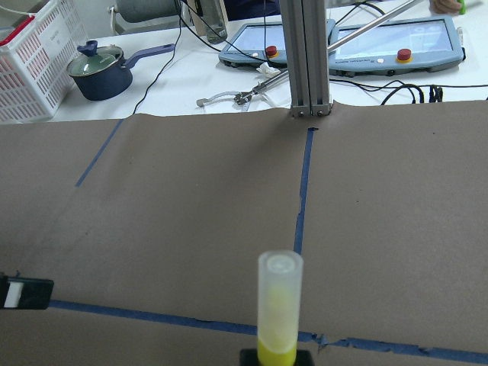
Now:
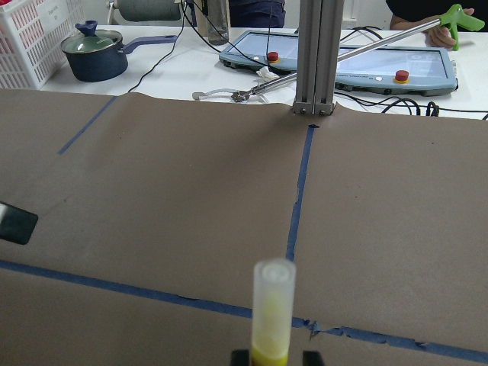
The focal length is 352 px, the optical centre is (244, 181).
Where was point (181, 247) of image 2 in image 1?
[194, 270]
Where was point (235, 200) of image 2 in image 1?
[241, 217]
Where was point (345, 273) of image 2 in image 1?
[349, 283]
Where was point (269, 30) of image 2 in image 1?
[265, 21]
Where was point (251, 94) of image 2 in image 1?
[253, 95]
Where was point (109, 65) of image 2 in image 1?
[114, 81]
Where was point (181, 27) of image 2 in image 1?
[179, 30]
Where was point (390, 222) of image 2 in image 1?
[391, 225]
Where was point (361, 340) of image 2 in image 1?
[366, 350]
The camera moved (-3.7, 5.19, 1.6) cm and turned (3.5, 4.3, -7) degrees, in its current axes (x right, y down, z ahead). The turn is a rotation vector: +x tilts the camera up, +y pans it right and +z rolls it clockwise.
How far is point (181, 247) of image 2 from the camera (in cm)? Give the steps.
In image 1: (194, 270)
Lens distortion: small
Without the rotation = (194, 270) rotated by (-3.5, -4.3, 7) degrees = (153, 286)
Shift in y = 286 − 247 = 39 px
Pixels from centre = 286 − 181 = 105 px
Depth = (focal length × move down − pixels from centre × move ahead) ÷ shift = (352 × 5.19 − 105 × 1.6) ÷ 39 = (1826.88 − 168) ÷ 39 = 1658.88 ÷ 39 = 42.5 cm
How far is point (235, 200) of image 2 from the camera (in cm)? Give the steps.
In image 1: (241, 217)
Lens distortion: small
Without the rotation = (241, 217) rotated by (-3.5, -4.3, 7) degrees = (209, 237)
Shift in y = 237 − 200 = 37 px
Pixels from centre = 237 − 181 = 56 px
Depth = (focal length × move down − pixels from centre × move ahead) ÷ shift = (352 × 5.19 − 56 × 1.6) ÷ 37 = (1826.88 − 89.6) ÷ 37 = 1737.28 ÷ 37 = 47.0 cm
